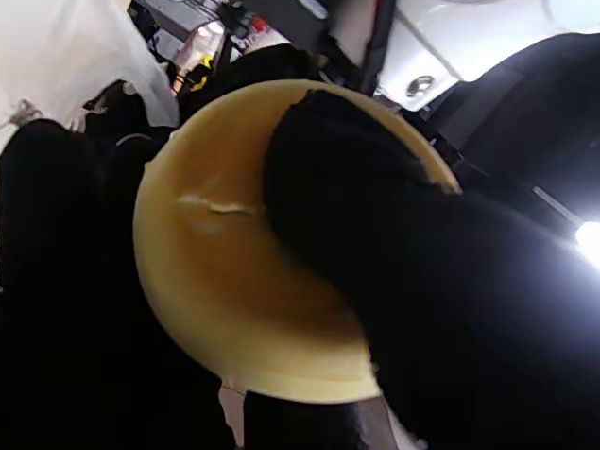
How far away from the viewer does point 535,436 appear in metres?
0.06

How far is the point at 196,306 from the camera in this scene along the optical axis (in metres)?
0.09

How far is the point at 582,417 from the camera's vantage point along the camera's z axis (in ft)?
0.18

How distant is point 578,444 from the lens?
0.06 meters

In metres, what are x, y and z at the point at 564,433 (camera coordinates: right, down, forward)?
(0.025, 0.020, 0.056)

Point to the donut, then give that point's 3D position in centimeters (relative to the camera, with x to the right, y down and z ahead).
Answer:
[231,276], at (-1.2, 0.9, 8.7)

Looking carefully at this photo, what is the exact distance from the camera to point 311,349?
0.09m

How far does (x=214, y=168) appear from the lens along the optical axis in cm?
9.1

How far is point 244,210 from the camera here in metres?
0.09

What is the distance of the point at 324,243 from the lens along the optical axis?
0.07m
